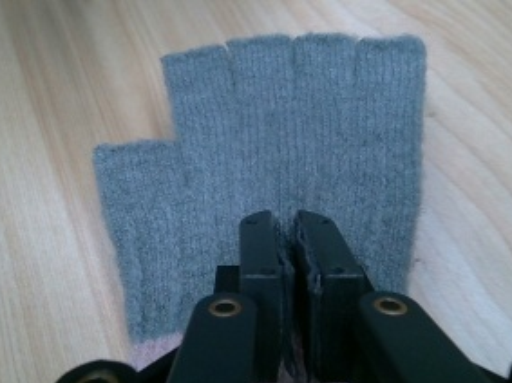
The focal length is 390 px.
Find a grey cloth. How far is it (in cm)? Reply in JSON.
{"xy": [297, 109], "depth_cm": 12.2}
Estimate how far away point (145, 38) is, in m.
0.185
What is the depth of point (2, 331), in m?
0.146
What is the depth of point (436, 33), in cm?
17.3
